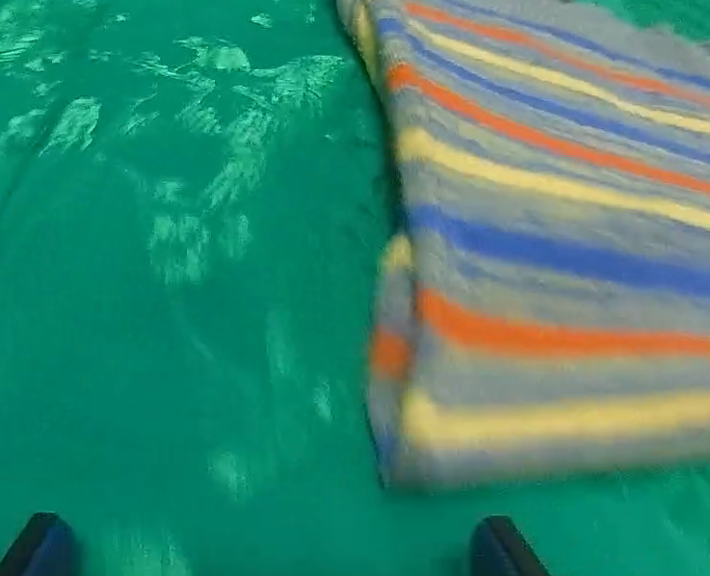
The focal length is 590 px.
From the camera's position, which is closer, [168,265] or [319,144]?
[168,265]

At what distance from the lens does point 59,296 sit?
6.04 inches

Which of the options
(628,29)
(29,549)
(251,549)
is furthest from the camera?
(628,29)

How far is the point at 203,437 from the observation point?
142 millimetres

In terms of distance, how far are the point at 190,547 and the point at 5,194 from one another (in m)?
0.128

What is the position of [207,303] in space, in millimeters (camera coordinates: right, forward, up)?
(-41, 163, -4)

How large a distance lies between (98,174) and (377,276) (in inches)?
3.79

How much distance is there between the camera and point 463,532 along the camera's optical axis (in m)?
0.144

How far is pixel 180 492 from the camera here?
5.24 inches

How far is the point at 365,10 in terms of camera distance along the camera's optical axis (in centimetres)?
24.3

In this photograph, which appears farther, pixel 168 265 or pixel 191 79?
pixel 191 79

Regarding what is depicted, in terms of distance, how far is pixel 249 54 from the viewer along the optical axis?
0.758 ft

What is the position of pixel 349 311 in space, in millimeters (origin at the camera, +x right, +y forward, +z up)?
(-2, 172, -7)

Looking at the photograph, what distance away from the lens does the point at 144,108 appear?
0.662 feet

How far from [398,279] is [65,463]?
10.4cm

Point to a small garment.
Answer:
(642, 224)

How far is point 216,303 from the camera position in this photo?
16.3 centimetres
